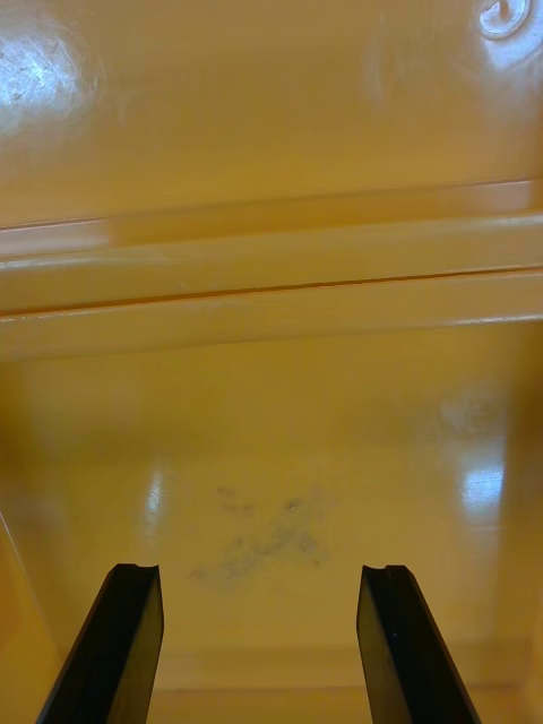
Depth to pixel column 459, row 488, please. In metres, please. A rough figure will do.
0.23 metres.
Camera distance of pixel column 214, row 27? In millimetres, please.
155 millimetres.
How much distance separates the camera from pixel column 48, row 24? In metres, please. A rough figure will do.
0.16 metres.
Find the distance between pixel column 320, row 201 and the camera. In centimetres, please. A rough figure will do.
17 centimetres.
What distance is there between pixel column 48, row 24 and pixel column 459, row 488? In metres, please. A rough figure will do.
0.27 metres.
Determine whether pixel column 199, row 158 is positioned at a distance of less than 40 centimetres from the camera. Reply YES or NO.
YES.
